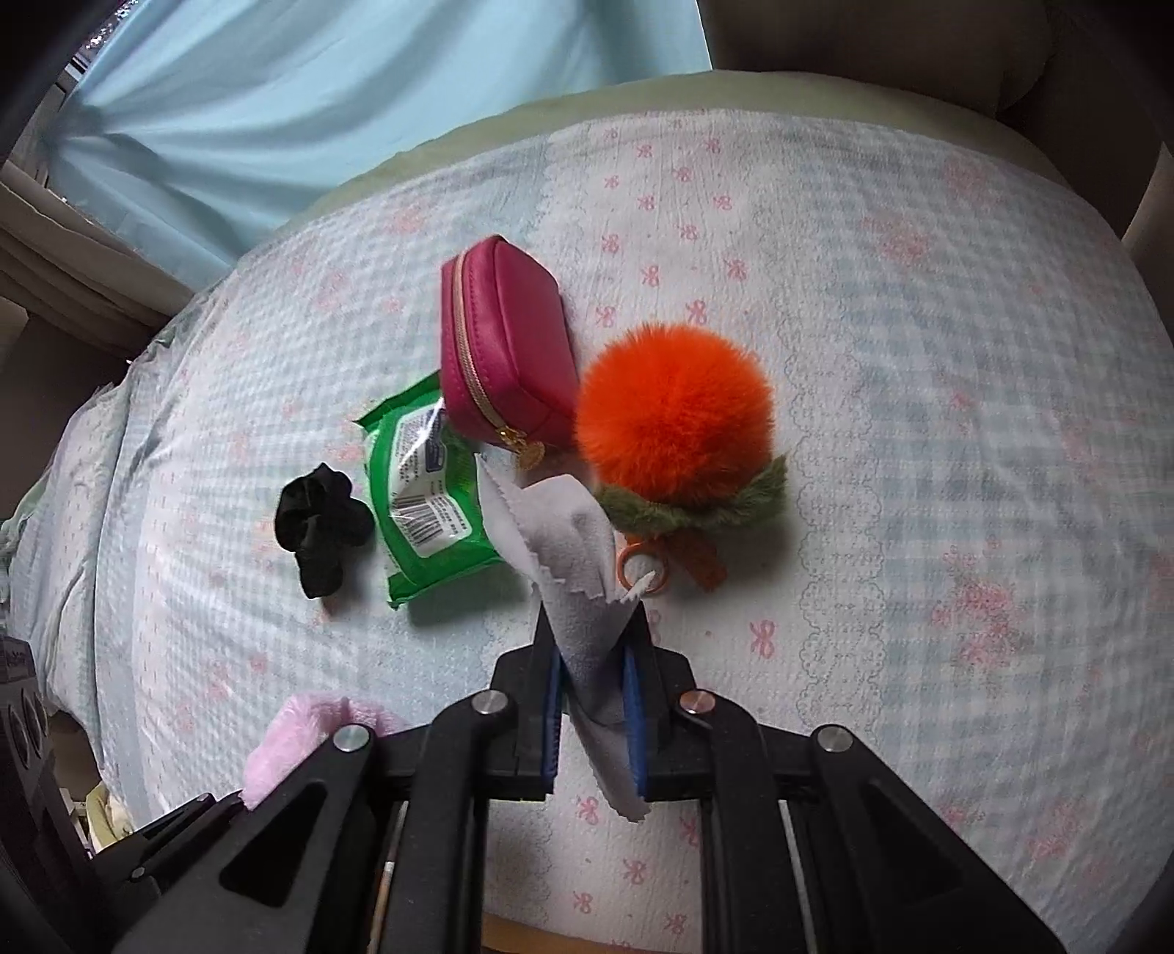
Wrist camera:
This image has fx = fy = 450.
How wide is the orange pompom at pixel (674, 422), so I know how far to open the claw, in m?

Probably around 0.069 metres.

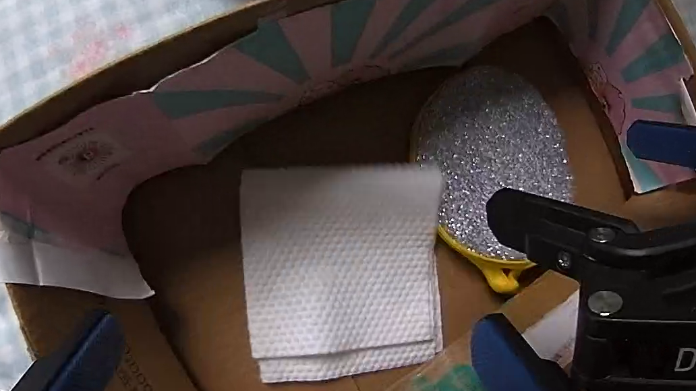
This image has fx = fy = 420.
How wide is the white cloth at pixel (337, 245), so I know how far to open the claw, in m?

Probably around 0.096 metres.

